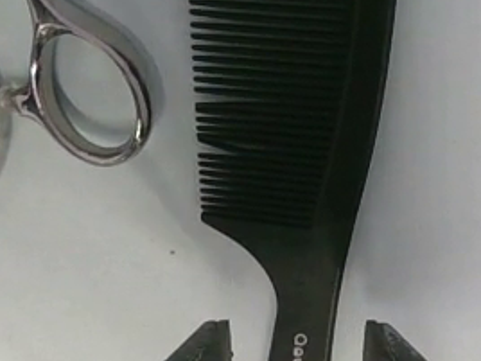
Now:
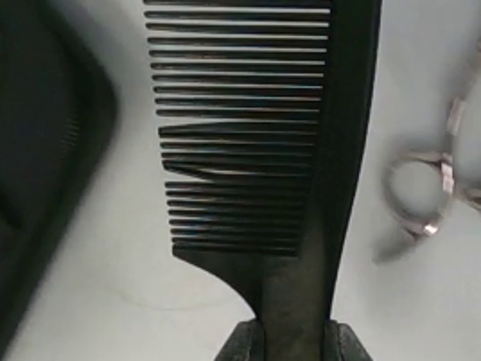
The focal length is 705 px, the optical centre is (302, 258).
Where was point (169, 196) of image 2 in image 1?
moved
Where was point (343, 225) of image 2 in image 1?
moved
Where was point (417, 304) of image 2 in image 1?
[26, 269]
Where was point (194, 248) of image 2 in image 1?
moved
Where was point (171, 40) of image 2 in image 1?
moved
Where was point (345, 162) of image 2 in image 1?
moved
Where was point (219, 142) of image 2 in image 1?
moved
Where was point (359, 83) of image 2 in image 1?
moved
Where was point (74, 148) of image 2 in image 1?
out of view
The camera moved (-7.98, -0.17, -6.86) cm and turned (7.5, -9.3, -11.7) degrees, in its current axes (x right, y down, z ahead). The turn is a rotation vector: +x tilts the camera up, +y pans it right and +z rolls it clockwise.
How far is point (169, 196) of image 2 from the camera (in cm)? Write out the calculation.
Same point in image 1: it moved, so can't triangulate
Estimated depth ≈ 12.6 cm
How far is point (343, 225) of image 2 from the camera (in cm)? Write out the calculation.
Same point in image 1: it moved, so can't triangulate
Estimated depth ≈ 13.0 cm
